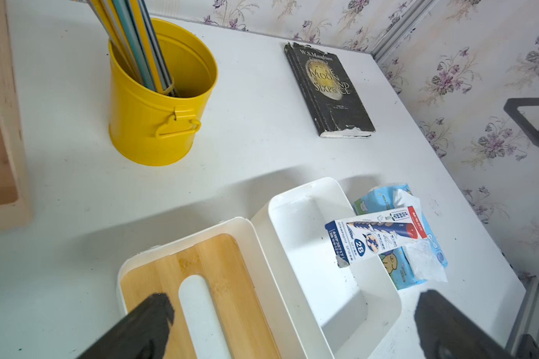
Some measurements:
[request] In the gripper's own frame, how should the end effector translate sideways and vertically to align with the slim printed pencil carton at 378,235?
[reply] 4.1 in to the right and 5.6 in down
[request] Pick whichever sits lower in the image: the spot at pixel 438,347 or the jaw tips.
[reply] the spot at pixel 438,347
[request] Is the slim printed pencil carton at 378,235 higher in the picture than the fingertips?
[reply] yes
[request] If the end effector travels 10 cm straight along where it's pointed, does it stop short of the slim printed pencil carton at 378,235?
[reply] yes
